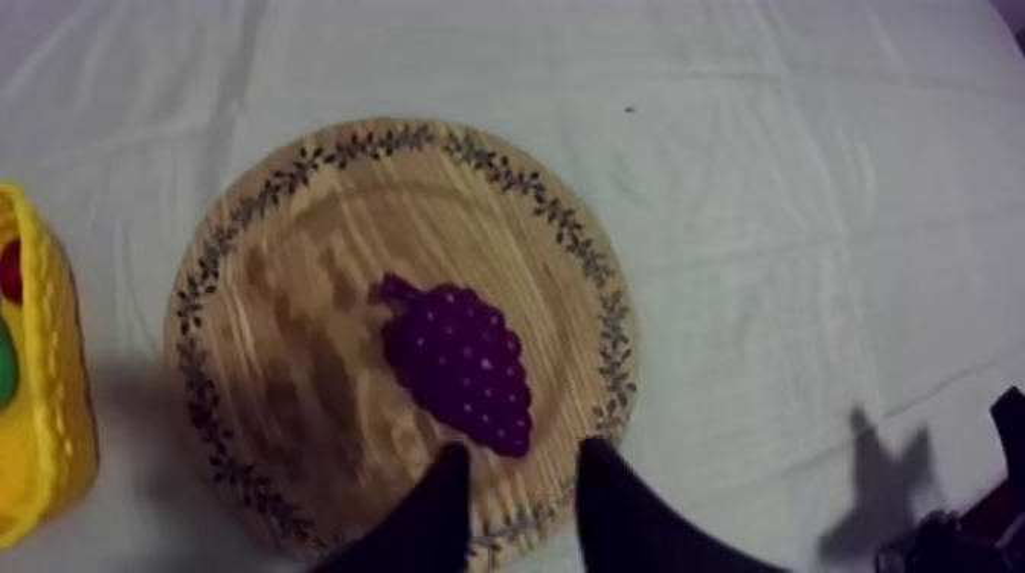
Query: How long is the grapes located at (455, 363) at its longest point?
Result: 5.3 inches end to end.
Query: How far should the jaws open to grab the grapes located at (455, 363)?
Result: 3.3 inches or so.
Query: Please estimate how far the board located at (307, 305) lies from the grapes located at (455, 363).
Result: Around 4.4 inches.
